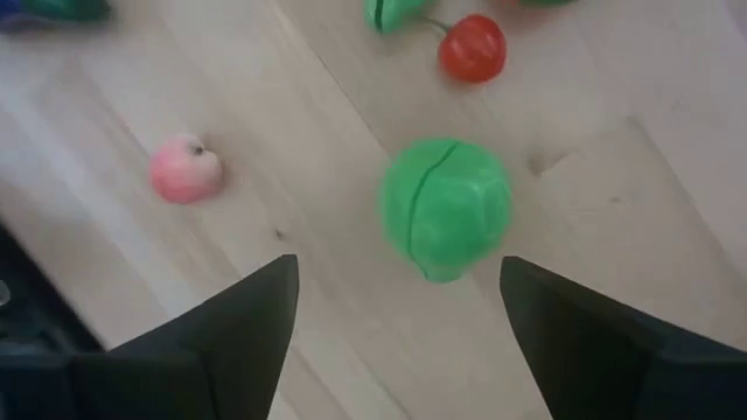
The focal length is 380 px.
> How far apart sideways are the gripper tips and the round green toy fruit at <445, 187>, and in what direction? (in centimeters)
1.4 cm to the right, roughly.
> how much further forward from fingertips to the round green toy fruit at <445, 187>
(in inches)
Looks like 1.1 in.
